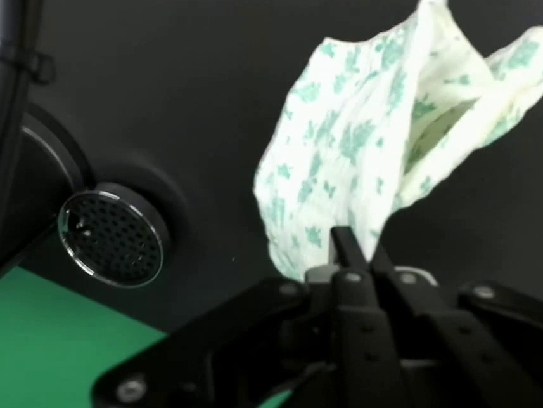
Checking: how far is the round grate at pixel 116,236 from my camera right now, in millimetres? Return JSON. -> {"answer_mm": 363}
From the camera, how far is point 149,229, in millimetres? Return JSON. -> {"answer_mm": 349}
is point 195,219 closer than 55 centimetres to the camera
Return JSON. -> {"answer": true}
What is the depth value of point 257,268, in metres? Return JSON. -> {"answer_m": 0.379}
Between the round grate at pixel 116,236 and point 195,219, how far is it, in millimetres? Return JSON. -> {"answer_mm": 62}
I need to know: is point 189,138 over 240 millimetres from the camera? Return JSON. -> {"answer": true}
